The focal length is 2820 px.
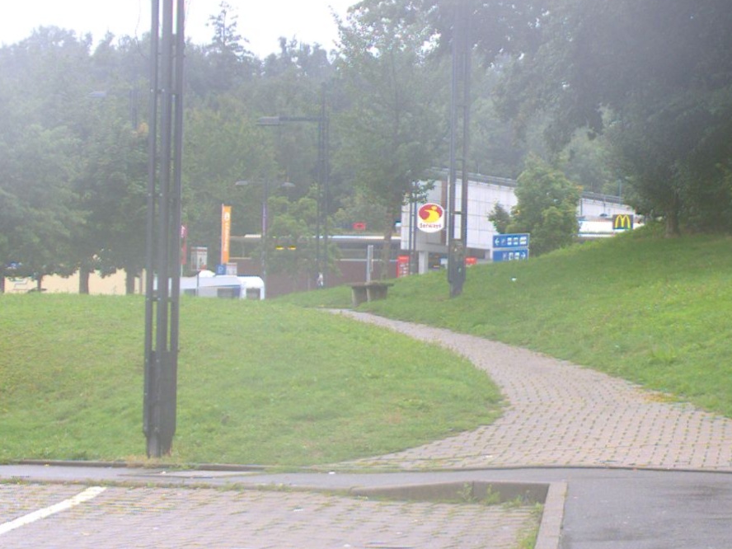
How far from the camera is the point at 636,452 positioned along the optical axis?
22.0m

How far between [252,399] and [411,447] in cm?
295

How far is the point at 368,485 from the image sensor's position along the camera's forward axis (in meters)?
20.0

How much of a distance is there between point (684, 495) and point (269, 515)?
279 cm

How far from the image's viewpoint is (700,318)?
1339 inches

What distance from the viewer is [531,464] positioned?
2098 cm

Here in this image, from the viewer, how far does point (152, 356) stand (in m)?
28.0

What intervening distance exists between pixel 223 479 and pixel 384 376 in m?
5.69

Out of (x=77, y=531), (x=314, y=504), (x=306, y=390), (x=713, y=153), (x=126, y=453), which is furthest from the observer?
(x=713, y=153)

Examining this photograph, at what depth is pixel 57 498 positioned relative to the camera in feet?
66.9

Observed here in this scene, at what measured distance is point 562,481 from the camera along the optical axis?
736 inches

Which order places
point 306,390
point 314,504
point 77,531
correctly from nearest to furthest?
1. point 77,531
2. point 314,504
3. point 306,390

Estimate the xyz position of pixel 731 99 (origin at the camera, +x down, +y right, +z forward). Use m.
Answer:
(-2.78, 5.85, 45.24)

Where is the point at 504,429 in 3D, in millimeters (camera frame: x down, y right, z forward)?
(1310, 1177, 24118)

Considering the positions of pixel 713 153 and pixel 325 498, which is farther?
pixel 713 153

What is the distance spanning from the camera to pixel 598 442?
2289 cm

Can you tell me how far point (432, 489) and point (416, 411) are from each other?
5657mm

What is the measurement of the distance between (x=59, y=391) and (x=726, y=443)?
7684 mm

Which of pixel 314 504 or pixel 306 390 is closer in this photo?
pixel 314 504

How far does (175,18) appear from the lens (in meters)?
23.4

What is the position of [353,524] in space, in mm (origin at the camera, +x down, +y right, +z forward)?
(1577, -80, 17927)

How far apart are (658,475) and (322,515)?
2777mm

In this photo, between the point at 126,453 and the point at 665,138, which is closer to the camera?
the point at 126,453
